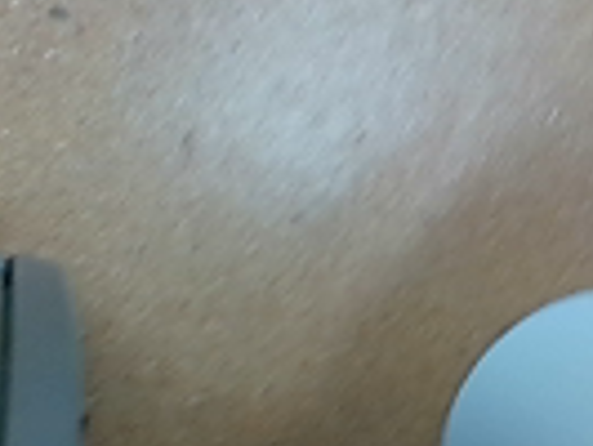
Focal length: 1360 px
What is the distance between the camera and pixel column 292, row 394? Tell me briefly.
Pixel column 292, row 394 sits 0.544 m from the camera.
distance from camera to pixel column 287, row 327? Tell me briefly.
The range from the camera to pixel column 287, row 327 is 0.539 m.
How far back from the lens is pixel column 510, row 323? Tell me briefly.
The distance from the camera to pixel column 510, row 323 is 0.558 m.
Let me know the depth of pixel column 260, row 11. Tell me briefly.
The estimated depth of pixel column 260, row 11 from the camera is 0.516 m.
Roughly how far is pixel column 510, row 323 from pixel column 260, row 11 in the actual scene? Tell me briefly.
Measured in 3D, the distance from pixel column 510, row 323 to pixel column 260, row 11 is 0.161 m.
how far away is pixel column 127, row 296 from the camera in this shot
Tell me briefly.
Seen from the camera, pixel column 127, row 296 lies at a depth of 0.523 m.
